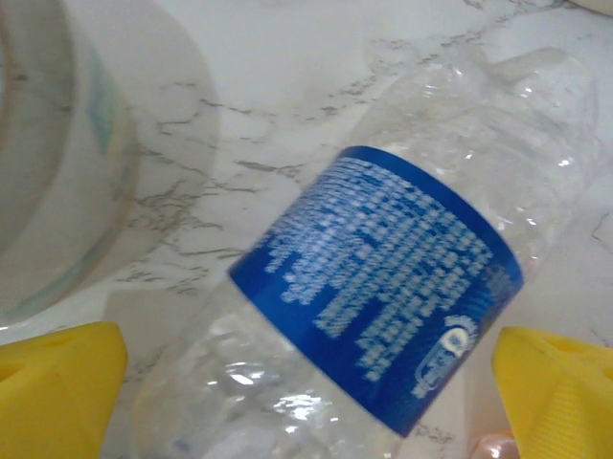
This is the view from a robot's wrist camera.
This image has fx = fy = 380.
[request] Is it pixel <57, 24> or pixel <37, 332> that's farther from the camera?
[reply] Pixel <37, 332>.
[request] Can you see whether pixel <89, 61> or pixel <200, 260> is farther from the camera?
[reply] Pixel <200, 260>.
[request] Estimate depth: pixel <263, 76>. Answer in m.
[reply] 0.128 m.
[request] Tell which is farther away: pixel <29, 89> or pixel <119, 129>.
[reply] Pixel <119, 129>.
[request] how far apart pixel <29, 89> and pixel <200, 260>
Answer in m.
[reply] 0.063 m.
